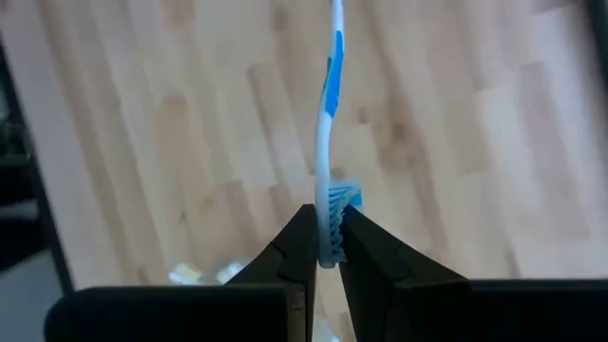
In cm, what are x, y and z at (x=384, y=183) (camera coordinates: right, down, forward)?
(10.3, 2.1, 38.8)

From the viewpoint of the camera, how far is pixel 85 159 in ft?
1.39

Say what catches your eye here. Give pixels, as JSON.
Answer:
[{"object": "blue-and-white toothbrush", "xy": [331, 104]}]

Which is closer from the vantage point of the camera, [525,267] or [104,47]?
[525,267]

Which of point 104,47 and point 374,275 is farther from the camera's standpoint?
point 104,47

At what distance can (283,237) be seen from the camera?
0.08m

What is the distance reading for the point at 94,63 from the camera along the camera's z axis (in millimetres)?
418

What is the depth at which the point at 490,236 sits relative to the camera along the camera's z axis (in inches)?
14.91

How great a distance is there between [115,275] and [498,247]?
50.8cm

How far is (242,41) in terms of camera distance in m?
0.40

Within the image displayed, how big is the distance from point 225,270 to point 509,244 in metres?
0.36

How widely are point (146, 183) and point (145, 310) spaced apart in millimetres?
431

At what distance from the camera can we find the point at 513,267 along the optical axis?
377 mm

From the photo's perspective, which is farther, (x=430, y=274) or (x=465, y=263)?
(x=465, y=263)

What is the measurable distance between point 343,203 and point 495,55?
1.233 feet

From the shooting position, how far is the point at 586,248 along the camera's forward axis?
1.209 ft

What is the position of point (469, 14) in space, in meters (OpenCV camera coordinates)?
(0.204, -0.185, 0.371)

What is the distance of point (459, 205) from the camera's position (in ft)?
1.25
